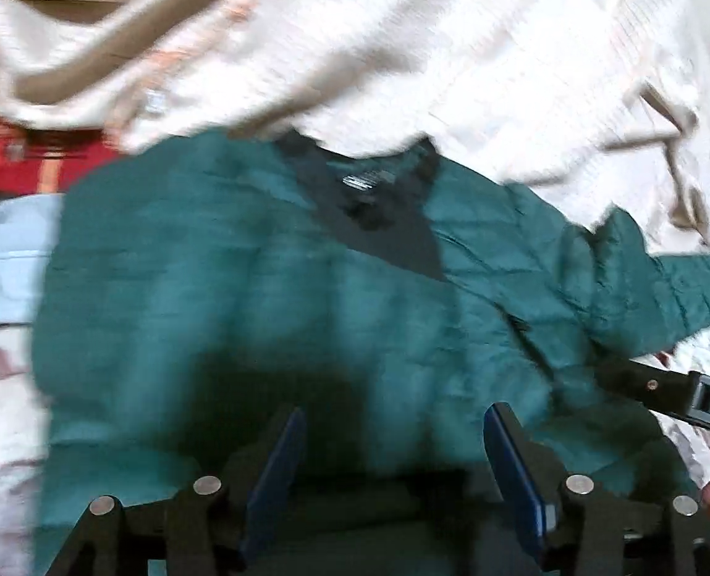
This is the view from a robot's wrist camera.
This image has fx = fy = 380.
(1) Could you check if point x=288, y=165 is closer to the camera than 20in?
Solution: yes
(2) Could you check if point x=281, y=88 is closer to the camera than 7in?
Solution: no
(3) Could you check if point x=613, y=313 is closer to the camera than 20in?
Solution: yes
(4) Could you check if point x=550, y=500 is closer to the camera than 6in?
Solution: yes
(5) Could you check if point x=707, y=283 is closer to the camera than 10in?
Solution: no
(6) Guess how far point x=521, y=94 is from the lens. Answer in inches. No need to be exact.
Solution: about 16in
